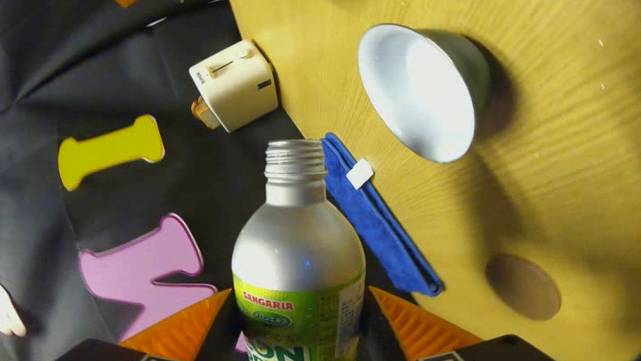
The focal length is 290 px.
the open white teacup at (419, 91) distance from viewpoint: 12 centimeters
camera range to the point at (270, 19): 37 centimeters
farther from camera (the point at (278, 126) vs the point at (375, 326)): The point at (278, 126)
